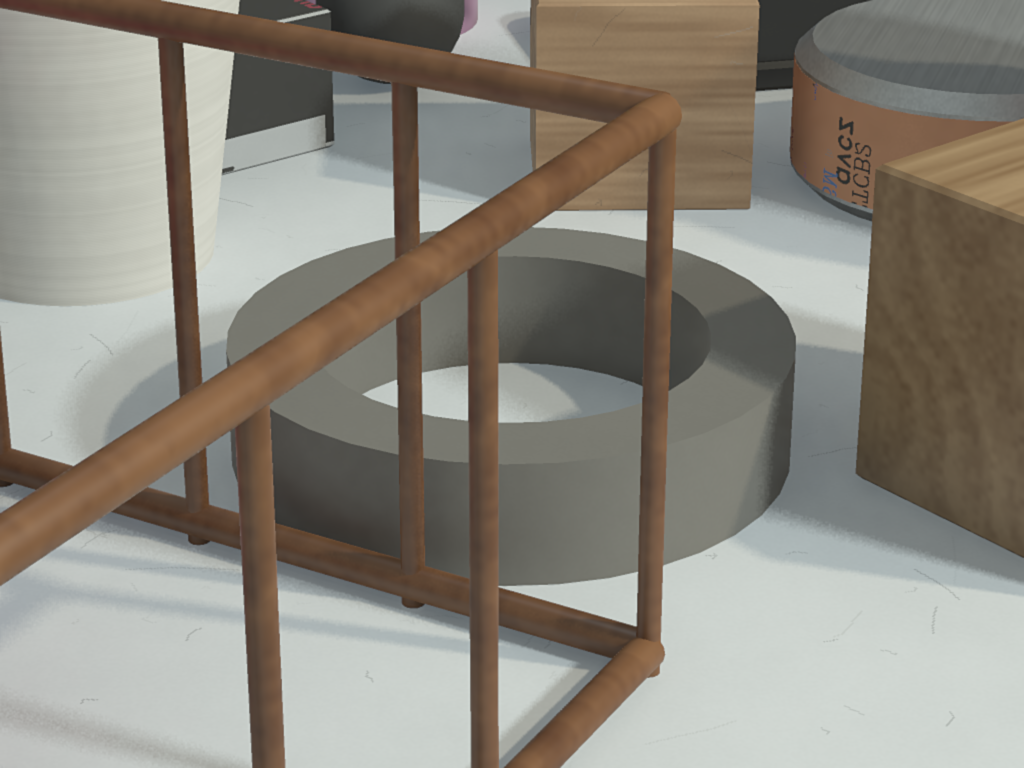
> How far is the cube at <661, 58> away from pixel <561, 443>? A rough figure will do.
17 centimetres.
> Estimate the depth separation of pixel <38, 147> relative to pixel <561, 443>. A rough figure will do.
9 centimetres.
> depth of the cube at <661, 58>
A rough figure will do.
59 centimetres.
